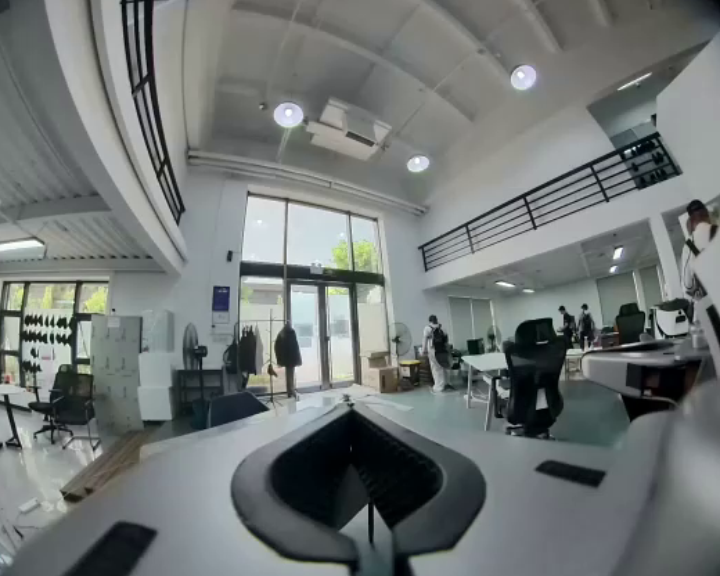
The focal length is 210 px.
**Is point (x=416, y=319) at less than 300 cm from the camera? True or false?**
false

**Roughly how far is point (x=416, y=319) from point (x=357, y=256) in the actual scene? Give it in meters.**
2.301 m

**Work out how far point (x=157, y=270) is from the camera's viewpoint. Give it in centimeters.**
276.5 cm

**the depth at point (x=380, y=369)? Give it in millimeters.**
4143 mm

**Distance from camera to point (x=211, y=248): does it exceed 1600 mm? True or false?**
true

